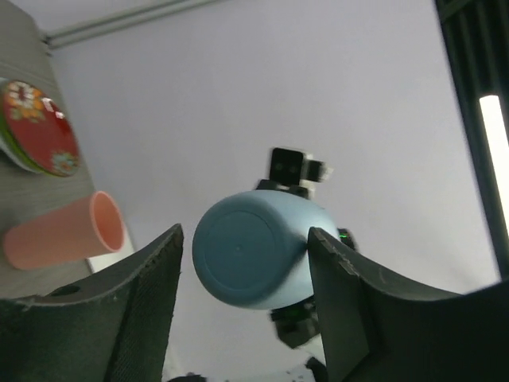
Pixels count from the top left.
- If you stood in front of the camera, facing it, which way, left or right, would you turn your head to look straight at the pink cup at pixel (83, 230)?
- right
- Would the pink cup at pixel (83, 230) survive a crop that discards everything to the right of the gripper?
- yes
